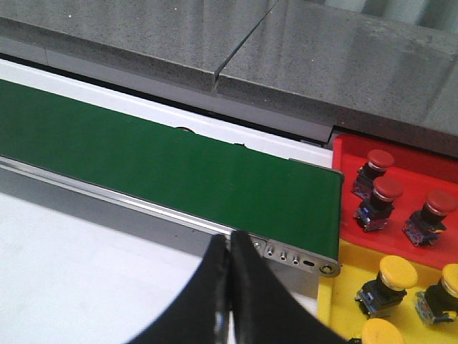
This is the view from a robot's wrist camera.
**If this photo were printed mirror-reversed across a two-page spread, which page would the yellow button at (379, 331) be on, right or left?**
left

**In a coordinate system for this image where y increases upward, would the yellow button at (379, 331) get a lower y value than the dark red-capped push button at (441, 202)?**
yes

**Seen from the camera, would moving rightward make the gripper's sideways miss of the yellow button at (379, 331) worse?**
no

